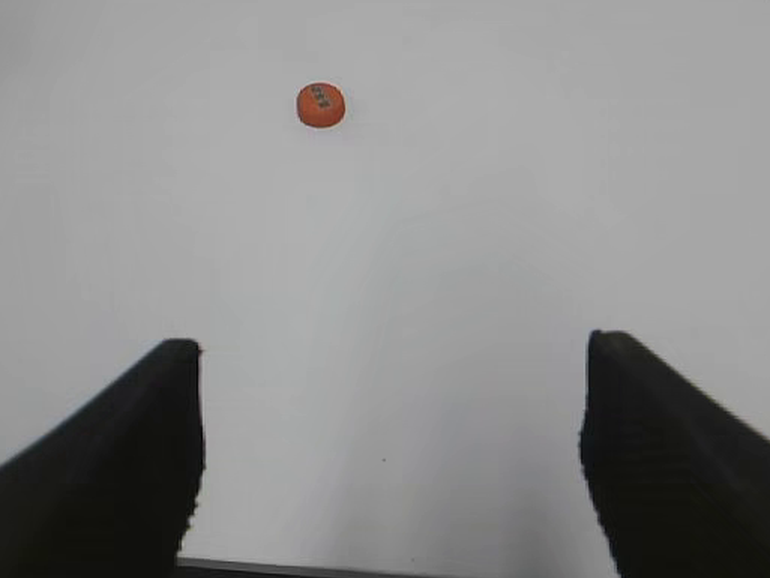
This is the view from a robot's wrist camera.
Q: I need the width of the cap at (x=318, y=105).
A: 3.0 centimeters
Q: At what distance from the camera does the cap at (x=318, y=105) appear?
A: 45.6 centimeters
